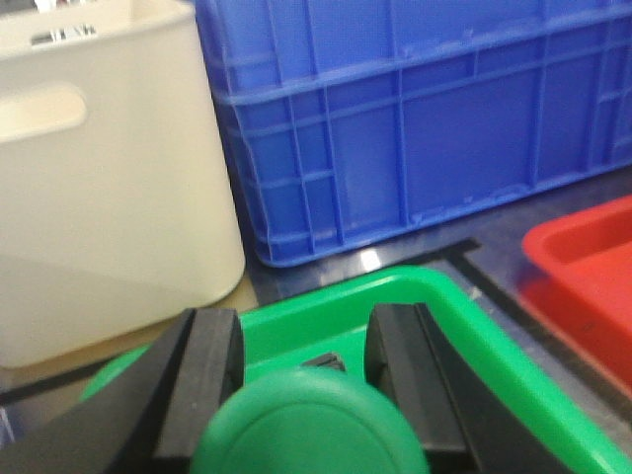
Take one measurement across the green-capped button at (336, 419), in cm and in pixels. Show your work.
True size ≈ 3.0 cm
Opposite edges: (212, 419), (405, 419)
Size in the image = 405 - 212 = 193 px
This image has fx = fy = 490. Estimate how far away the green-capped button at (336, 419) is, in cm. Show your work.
Depth = focal length · true size / size in the image = 490 · 3.0 / 193 = 7.6 cm
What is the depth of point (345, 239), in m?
0.45
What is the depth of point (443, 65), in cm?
39.9
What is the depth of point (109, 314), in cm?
38.2
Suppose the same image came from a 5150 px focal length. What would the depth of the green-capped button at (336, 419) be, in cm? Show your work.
Depth = focal length · true size / size in the image = 5150 · 3.0 / 193 = 80.1 cm
